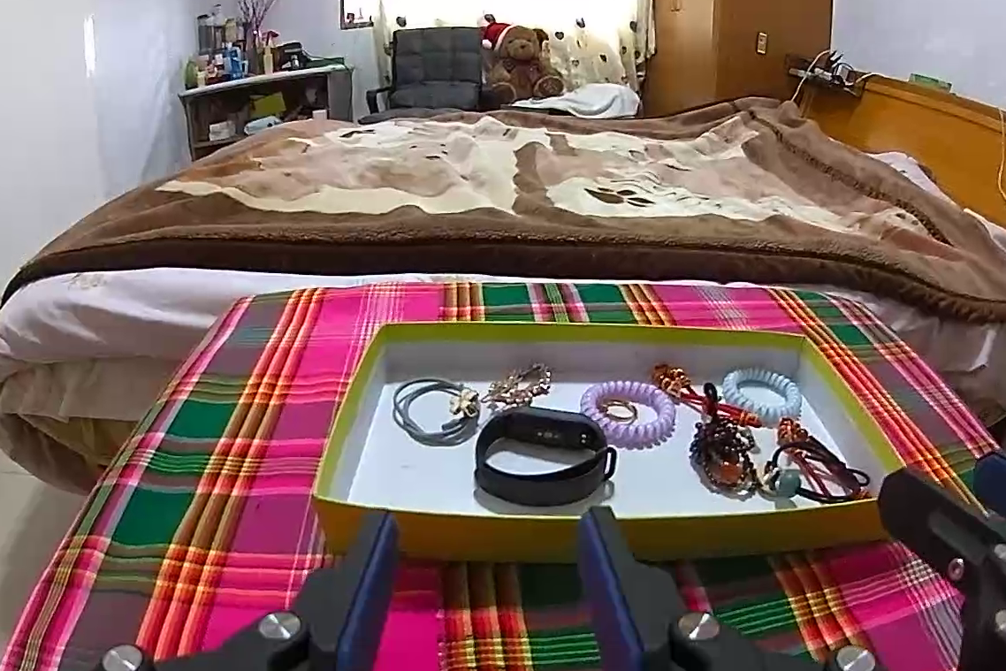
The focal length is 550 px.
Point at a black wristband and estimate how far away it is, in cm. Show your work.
Pixel: (529, 427)
Endpoints: (475, 455), (615, 460)
Span in the image = sqrt((615 - 475)^2 + (460 - 455)^2) = 140 px
Actual span ≈ 6.8 cm
Depth = focal length * actual span / span in the image = 550 * 6.8 / 140 = 26.7 cm
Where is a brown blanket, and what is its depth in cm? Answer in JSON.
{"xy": [736, 191], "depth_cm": 106.6}
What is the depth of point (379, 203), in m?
0.818
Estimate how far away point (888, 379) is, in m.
0.328
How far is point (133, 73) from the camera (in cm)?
151.9
